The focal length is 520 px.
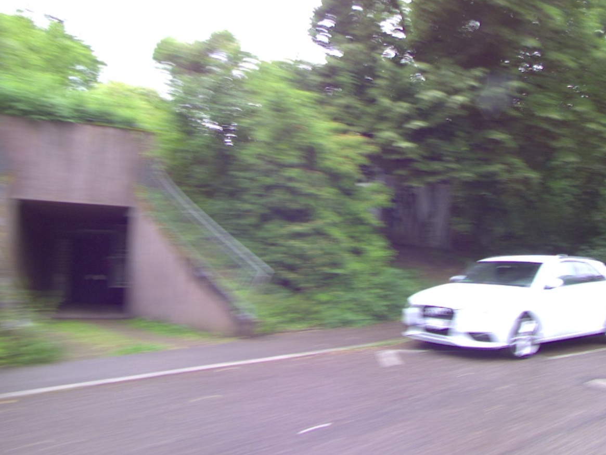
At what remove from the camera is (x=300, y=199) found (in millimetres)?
10285

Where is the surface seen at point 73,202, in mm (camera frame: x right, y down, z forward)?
(-7041, -733, 15451)

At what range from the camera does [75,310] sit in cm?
1727

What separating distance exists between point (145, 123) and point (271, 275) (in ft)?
27.7

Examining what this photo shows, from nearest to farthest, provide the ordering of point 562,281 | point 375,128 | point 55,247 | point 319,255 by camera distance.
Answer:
point 562,281 → point 319,255 → point 375,128 → point 55,247

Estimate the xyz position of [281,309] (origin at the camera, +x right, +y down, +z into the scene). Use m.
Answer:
(-0.42, 1.48, 9.65)

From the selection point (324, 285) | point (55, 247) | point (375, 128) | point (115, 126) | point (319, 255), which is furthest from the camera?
point (55, 247)

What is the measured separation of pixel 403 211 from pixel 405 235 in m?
0.79

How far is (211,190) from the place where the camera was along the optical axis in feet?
46.0

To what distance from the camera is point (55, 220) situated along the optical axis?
2074 centimetres

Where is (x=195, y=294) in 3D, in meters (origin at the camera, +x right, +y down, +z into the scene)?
(-2.20, 1.31, 10.37)

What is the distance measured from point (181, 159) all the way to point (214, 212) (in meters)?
2.59

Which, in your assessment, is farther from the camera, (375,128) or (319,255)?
(375,128)

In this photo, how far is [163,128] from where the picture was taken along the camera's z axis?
44.3 feet

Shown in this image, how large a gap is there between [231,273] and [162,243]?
80.7 inches

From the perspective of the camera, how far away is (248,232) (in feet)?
39.1

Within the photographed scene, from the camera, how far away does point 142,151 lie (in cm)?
1632

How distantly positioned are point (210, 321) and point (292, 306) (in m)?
1.59

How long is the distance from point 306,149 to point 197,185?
4.46 metres

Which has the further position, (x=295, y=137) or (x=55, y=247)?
(x=55, y=247)

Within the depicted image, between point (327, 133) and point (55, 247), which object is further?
point (55, 247)

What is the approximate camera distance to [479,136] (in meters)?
12.2

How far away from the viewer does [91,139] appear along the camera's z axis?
15712 mm
